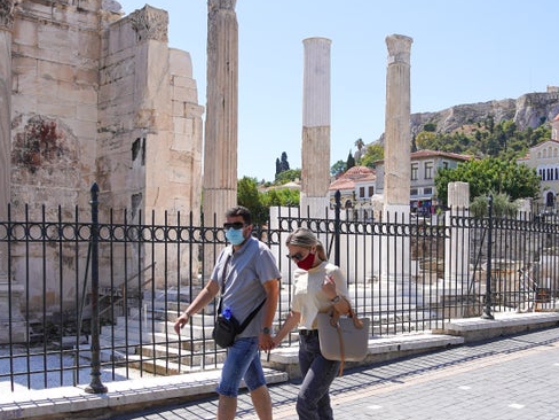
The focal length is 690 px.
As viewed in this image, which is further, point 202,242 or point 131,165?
point 131,165

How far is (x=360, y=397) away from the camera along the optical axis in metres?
7.13

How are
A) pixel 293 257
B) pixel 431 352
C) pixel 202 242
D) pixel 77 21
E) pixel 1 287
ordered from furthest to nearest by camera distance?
pixel 77 21, pixel 1 287, pixel 431 352, pixel 202 242, pixel 293 257

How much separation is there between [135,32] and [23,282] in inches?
200

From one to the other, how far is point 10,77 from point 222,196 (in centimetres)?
443

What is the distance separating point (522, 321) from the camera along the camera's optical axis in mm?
11393

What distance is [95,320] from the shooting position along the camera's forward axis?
6.61 metres

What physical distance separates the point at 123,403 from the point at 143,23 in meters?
8.46

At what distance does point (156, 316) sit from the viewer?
11.6 metres

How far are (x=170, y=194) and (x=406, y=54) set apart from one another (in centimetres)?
794

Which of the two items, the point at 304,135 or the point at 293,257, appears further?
the point at 304,135

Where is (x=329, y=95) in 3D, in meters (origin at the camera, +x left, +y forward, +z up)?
(-1.27, 17.41, 2.88)

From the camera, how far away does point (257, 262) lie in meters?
5.16

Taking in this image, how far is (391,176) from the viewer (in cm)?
1816

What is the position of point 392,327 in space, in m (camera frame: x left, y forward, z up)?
(-1.79, 10.74, -1.86)

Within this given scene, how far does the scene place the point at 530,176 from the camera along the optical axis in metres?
68.2

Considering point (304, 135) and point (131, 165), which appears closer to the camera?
point (131, 165)

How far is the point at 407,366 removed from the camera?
28.4ft

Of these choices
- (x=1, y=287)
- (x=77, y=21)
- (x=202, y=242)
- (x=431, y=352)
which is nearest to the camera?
(x=202, y=242)

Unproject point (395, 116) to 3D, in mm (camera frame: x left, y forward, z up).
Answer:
(-3074, 18065, 2464)

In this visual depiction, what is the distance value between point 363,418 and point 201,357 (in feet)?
10.4

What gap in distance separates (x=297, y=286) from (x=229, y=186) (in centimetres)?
912

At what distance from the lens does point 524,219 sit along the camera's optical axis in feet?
39.0
